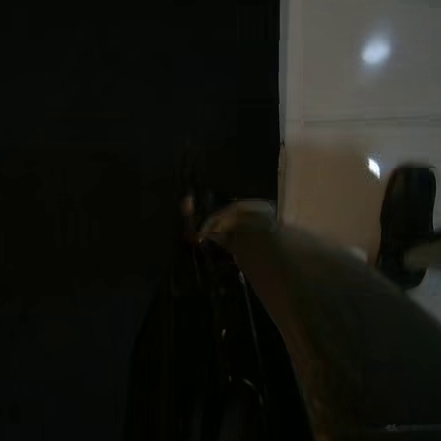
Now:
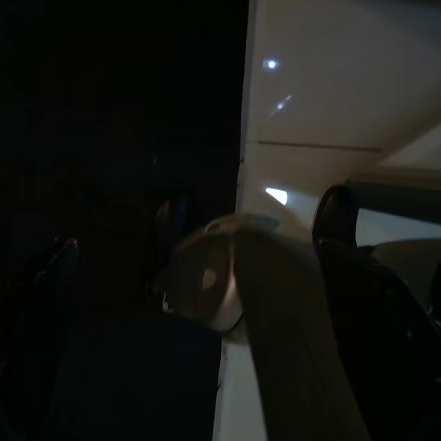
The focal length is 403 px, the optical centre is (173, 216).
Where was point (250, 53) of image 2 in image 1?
[281, 13]
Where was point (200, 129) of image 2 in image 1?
[235, 104]
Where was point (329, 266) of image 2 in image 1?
on the gripper
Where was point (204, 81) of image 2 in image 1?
[234, 52]
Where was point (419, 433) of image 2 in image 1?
on the gripper
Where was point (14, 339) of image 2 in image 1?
on the gripper
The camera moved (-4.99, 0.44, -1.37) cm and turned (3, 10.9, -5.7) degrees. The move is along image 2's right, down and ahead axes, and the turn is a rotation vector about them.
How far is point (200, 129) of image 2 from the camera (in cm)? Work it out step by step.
Match in image 1: (235, 104)
Lens distortion: small
Without the rotation = (235, 104) rotated by (-3, -10.9, 5.7) degrees = (167, 131)
Disparity in x = 167 - 200 = -33 px
Pixels from centre = 167 - 173 = -6 px
Depth = (focal length * move right - pixels from centre * move ahead) / disparity = (403 * (-4.99) - (-6) * (-1.37)) / (-33) = (-2010.97 - 8.22) / (-33) = -2019.19 / (-33) = 61.2 cm
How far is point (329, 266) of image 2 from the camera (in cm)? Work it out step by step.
Match in image 1: it moves with the camera, so can't triangulate
Depth by eye ≈ 10.0 cm
